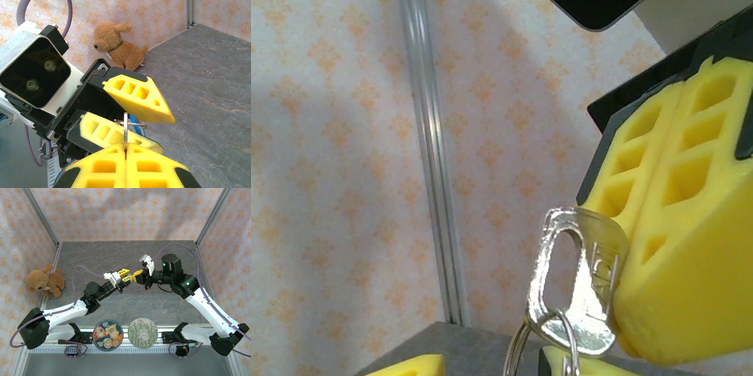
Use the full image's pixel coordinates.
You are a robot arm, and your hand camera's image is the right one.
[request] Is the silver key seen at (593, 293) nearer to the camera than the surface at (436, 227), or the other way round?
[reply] The silver key seen at (593, 293)
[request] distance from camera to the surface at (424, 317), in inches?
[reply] 33.6 inches
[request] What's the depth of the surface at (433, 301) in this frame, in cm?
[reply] 88.0 centimeters
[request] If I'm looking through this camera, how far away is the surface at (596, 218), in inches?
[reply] 3.0 inches
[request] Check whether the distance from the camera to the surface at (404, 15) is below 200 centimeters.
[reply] Yes
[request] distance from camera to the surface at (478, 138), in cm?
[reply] 81.9 centimeters
